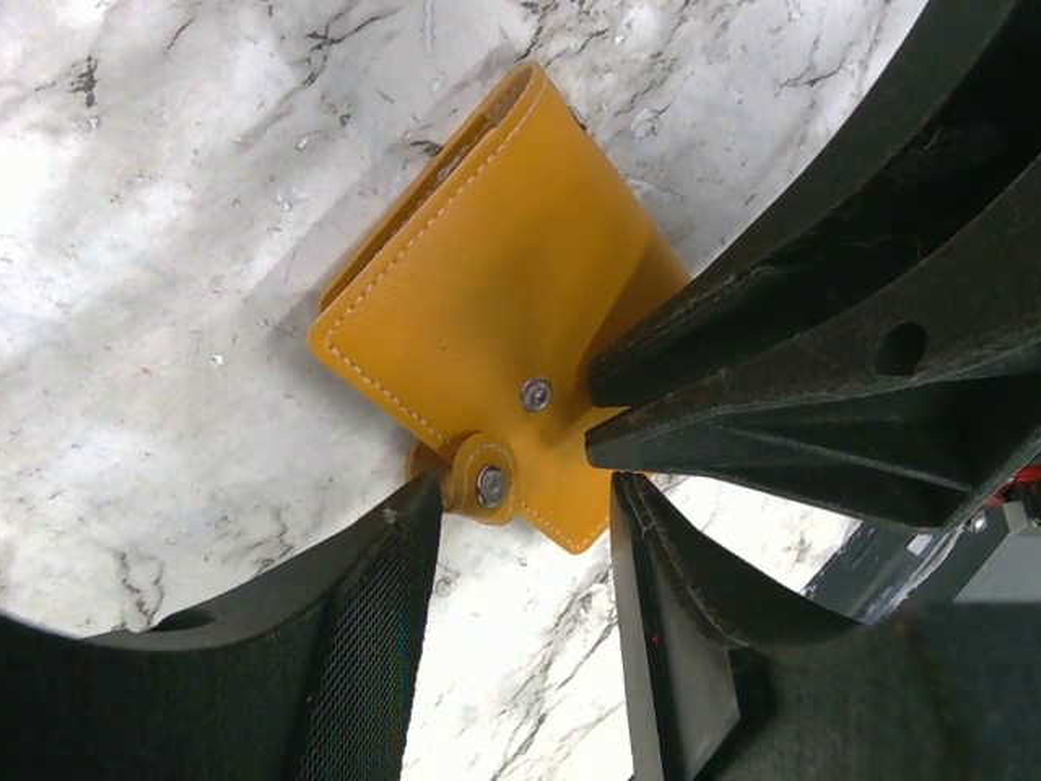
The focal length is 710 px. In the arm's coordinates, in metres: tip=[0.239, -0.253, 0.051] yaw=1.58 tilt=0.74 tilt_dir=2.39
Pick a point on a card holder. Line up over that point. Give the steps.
Card holder: at (482, 293)
Where the gripper would land: (496, 463)
Offset right in the picture ≈ 0.001 m
Offset up in the picture ≈ 0.037 m
Picture right, in the arm's axes = (cos(yaw), sin(yaw)) = (cos(1.58), sin(1.58)) = (-0.009, 1.000)
Picture up, in the arm's axes = (-sin(yaw), cos(yaw)) = (-1.000, -0.009)
Move = offset right · picture right + offset up · picture up = 0.001 · (-0.009, 1.000) + 0.037 · (-1.000, -0.009) = (-0.037, 0.001) m
New position = tip + move = (0.239, -0.253) + (-0.037, 0.001) = (0.202, -0.252) m
Length of the move = √((-0.037)² + 0.001²) = 0.037 m
Lined up to begin with (within 0.02 m)? 0.037 ≥ 0.02, so no
